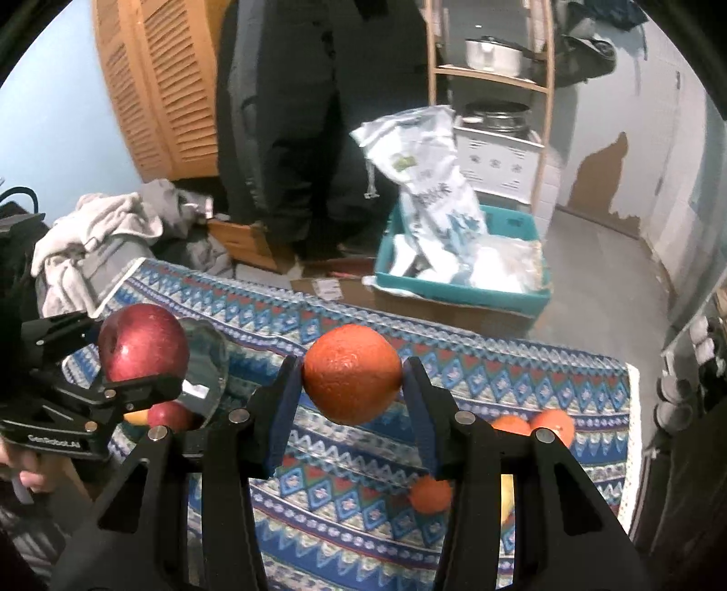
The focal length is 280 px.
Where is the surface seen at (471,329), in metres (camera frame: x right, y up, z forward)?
(0.247, -0.073, 0.538)

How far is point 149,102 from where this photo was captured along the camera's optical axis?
61.6cm

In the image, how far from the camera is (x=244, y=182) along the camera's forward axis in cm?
65.1

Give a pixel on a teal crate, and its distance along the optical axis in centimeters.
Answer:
[463, 291], 47.8 centimeters

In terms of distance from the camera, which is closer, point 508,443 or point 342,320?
point 508,443

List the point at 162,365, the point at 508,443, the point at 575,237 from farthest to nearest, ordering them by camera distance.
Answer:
the point at 575,237 > the point at 162,365 > the point at 508,443

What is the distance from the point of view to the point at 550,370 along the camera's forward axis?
319 millimetres

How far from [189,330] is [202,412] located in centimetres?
14.7

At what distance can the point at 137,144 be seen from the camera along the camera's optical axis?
0.81m

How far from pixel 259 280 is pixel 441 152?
82.0 centimetres

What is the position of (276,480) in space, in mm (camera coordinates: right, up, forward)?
(-92, -227, 280)

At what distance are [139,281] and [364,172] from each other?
607mm

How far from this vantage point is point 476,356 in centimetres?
35.4

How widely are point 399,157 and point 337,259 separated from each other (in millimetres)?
448

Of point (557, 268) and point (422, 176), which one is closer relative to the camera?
point (422, 176)

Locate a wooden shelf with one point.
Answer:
(490,77)

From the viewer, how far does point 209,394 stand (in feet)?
1.23

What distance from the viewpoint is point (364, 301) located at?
0.80 meters

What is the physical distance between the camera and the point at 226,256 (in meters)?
1.06
